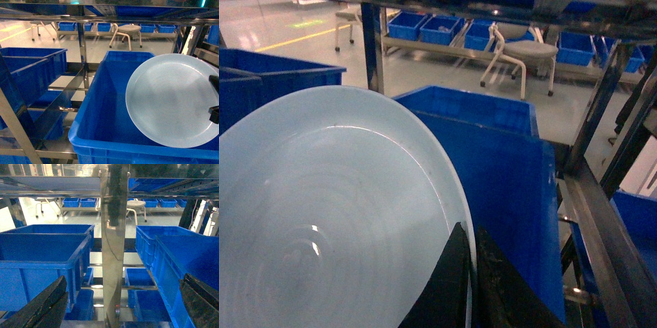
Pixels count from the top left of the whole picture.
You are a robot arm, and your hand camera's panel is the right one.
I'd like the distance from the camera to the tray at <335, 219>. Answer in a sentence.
The tray at <335, 219> has a depth from the camera of 5.0 inches.
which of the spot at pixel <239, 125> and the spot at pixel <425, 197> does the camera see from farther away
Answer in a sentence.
Out of the spot at pixel <239, 125> and the spot at pixel <425, 197>, the one further from the camera is the spot at pixel <239, 125>.
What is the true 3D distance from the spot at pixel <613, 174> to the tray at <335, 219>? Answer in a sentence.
The vector from the spot at pixel <613, 174> to the tray at <335, 219> has a length of 33.0 inches.
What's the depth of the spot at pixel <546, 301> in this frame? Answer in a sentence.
From the viewpoint of this photo, the spot at pixel <546, 301> is 6.6 inches away.
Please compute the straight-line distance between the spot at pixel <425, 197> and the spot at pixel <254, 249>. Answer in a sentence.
The segment joining the spot at pixel <425, 197> and the spot at pixel <254, 249> has a length of 3.5 inches.
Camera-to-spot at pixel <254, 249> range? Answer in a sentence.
The spot at pixel <254, 249> appears at a camera distance of 5.2 inches.
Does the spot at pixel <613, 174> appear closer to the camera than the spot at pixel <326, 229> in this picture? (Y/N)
N
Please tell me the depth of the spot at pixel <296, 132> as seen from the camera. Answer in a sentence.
In camera coordinates, the spot at pixel <296, 132> has a depth of 5.6 inches.
